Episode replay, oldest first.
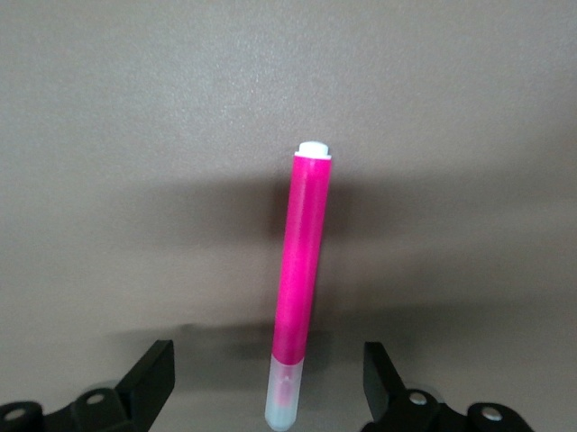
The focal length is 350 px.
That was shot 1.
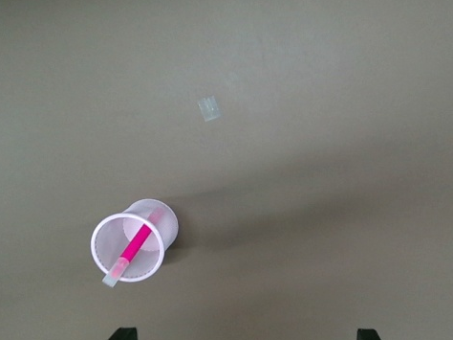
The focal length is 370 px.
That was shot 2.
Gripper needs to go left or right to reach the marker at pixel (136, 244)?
left

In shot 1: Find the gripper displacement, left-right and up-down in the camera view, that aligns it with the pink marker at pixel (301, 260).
right 1.4 cm and up 4.8 cm

